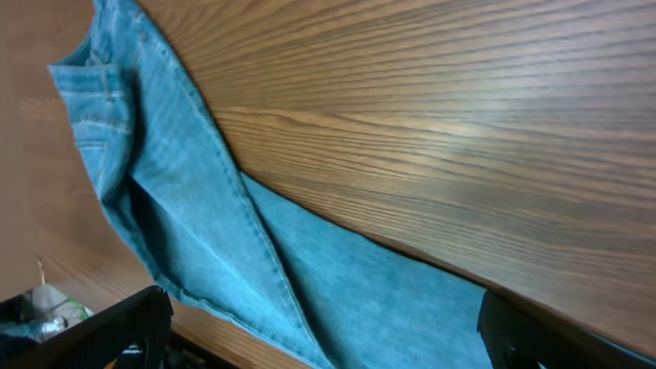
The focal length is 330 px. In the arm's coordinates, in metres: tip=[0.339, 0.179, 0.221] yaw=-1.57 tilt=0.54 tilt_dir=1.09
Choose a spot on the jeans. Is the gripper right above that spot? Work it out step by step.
Jeans: at (356, 308)
Going straight down, the gripper lands at: (448, 180)
Gap right in the picture: about -0.084 m
Gap up in the picture: about -0.147 m
Picture right, in the arm's axes = (cos(yaw), sin(yaw)) = (cos(-1.57), sin(-1.57)) = (0.001, -1.000)
Picture up, in the arm's axes = (-sin(yaw), cos(yaw)) = (1.000, 0.001)
Move = gap right * picture right + gap up * picture up = -0.084 * (0.001, -1.000) + (-0.147) * (1.000, 0.001) = (-0.147, 0.084) m
New position = tip + move = (0.339, 0.179) + (-0.147, 0.084) = (0.192, 0.263) m
Length of the move = sqrt((-0.147)^2 + 0.084^2) = 0.169 m
Lined up (within 0.02 m)? 0.169 >= 0.02, so no
